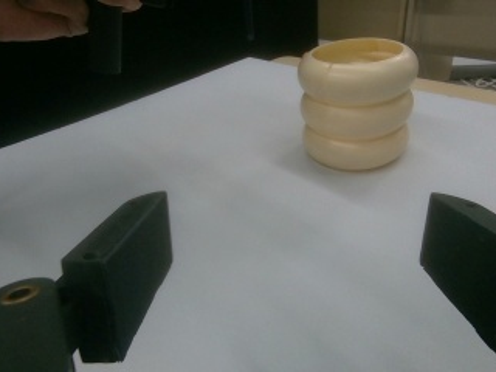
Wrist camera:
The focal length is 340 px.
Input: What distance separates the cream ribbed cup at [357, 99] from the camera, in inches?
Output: 11in
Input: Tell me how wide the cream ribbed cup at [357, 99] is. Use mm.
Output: 98mm
